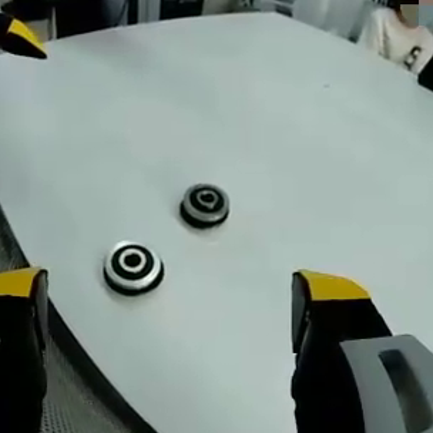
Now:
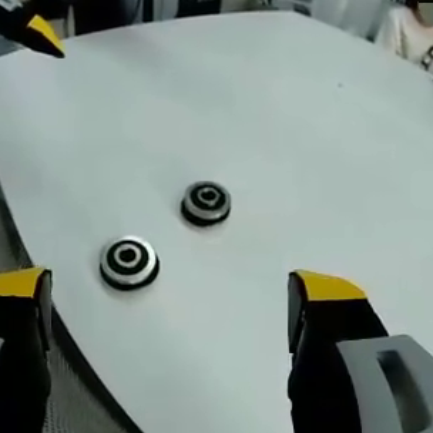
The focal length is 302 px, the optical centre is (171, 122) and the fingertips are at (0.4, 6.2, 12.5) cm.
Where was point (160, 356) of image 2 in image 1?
[169, 360]
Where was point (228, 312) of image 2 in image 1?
[232, 314]
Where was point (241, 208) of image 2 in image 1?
[238, 210]
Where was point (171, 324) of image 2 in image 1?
[175, 329]
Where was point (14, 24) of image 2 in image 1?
out of view
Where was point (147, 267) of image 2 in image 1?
[152, 271]
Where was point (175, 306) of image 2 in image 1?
[179, 312]
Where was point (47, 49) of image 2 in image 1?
[30, 52]
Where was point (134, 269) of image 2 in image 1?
[139, 274]
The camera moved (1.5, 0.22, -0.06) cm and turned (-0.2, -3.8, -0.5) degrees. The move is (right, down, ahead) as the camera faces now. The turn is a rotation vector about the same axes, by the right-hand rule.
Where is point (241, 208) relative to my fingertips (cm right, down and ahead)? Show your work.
Same point in image 1: (238, 210)
Lens distortion: small
With the camera's turn undone = (238, 210) rotated by (0.2, 3.8, 0.5) degrees = (258, 211)
Parallax in x = 258 − 241 = 17 px
Pixels from centre = 258 − 171 = 87 px
Depth = (focal length × move right − pixels from centre × move ahead) / parallax = (302 × 1.5 − 87 × (-0.06)) / 17 = (453 − (-5.22)) / 17 = 458.22 / 17 = 27.0 cm
Right of the camera ≈ 6.6 cm
Down from the camera ≈ 8.0 cm
From the fingertips = (right, down, depth) − fingertips = (6.6, 8.0, 27.0) − (0.4, 6.2, 12.5) = (6.2, 1.8, 14.5) cm
Is that point where the fingertips would close? no
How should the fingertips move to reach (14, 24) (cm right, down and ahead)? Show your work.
Same point in image 1: out of view, so can't triangulate
Depth ≈ 23.6 cm
Right of the camera ≈ -14.1 cm
Down from the camera ≈ -8.8 cm
From the fingertips = (right, down, depth) − fingertips = (-14.1, -8.8, 23.6) − (0.4, 6.2, 12.5) = (-14.5, -15.0, 11.1) cm
Is that point where the fingertips would close? no
